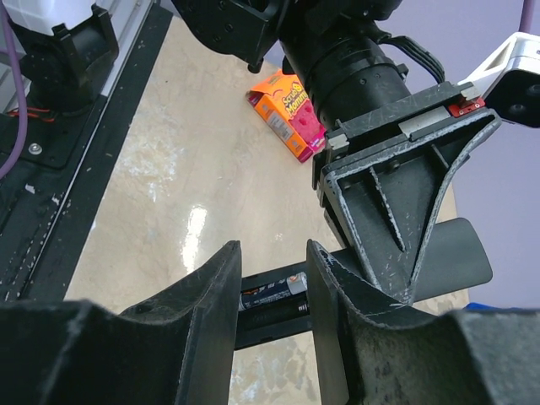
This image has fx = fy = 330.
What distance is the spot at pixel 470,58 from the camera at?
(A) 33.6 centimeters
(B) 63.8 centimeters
(B) 63.8 centimeters
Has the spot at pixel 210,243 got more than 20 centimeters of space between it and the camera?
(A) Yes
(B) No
(A) Yes
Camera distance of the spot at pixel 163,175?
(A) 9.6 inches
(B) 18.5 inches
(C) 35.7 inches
(B) 18.5 inches
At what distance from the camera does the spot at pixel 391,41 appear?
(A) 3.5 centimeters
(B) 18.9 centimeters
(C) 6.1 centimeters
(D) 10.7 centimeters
(B) 18.9 centimeters
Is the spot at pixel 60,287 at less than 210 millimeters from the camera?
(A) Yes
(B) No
(B) No
